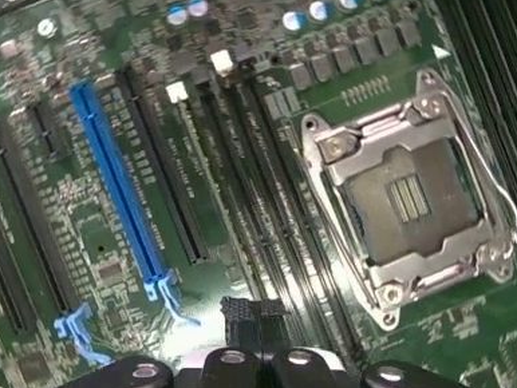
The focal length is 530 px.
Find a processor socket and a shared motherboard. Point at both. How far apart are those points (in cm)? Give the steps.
Processor socket: pixel (409, 191), depth ≈ 23.4 cm
Shared motherboard: pixel (316, 111), depth ≈ 23.5 cm
Difference in the image plane ≈ 5.5 cm
Depth difference = 23.5 - 23.4 = 0.1 cm
Distance = √(difference in the image plane² + depth difference²) = √(5.5² + 0.1²) = 5.5 cm
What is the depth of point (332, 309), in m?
0.234
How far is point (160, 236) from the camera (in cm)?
23.4
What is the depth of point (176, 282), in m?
0.234
